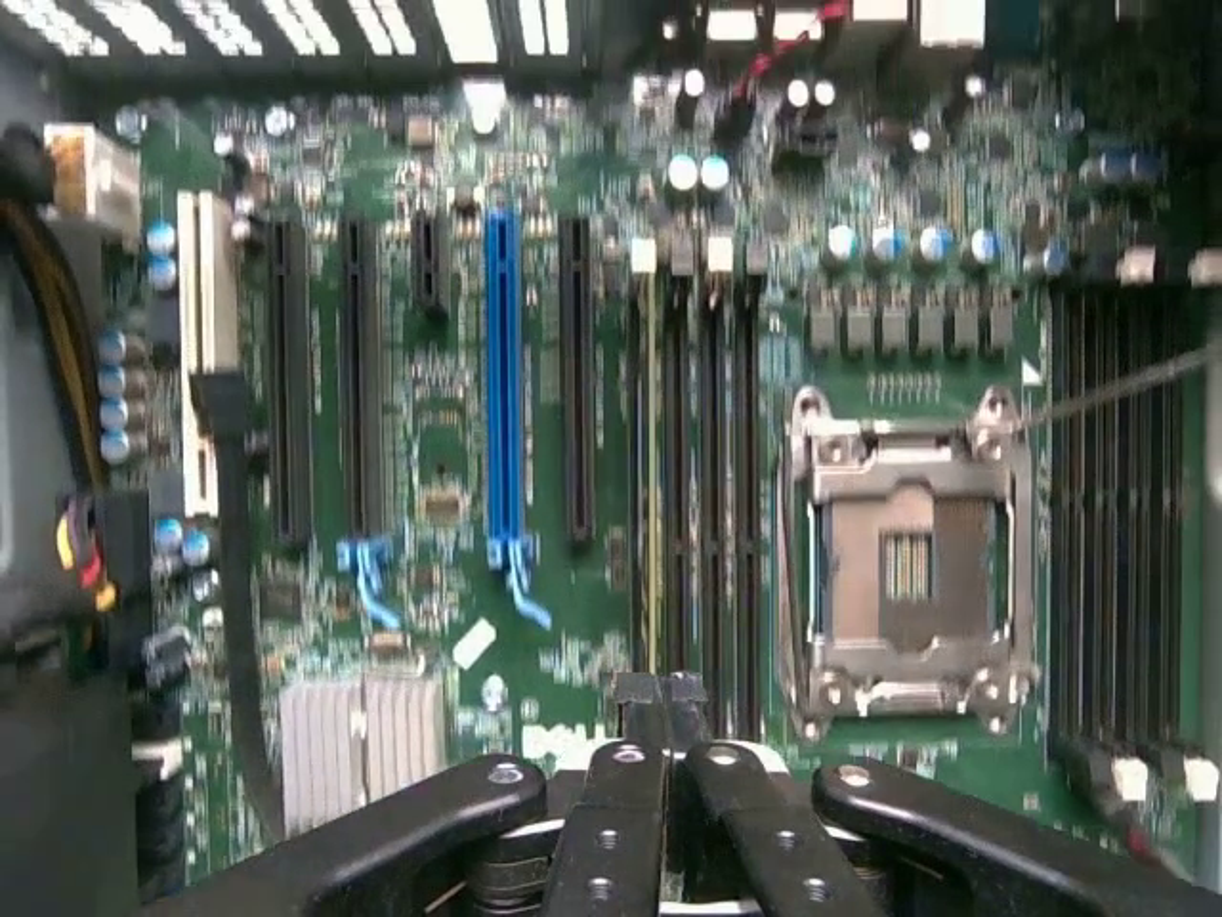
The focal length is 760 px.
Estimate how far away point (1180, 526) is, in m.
0.221
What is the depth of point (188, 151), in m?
0.212
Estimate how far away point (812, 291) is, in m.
0.218
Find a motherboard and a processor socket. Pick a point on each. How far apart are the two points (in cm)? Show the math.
Motherboard: at (642, 377), depth ≈ 21.5 cm
Processor socket: at (919, 621), depth ≈ 21.7 cm
Offset in the image plane ≈ 10.7 cm
Depth offset = 21.7 - 21.5 = 0.2 cm
Distance = sqrt(offset in the image plane^2 + depth offset^2) = sqrt(10.7^2 + 0.2^2) = 10.7 cm
